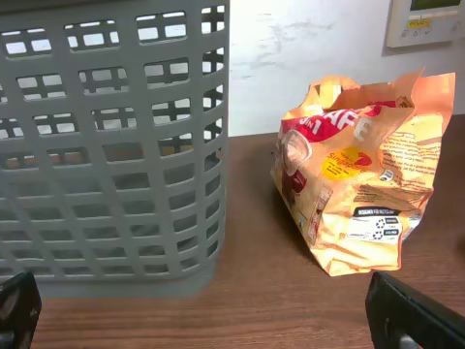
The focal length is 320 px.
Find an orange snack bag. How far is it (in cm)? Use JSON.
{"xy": [359, 184], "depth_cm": 26.9}
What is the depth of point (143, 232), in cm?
24.1
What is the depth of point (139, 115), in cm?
17.9
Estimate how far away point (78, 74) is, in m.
0.17
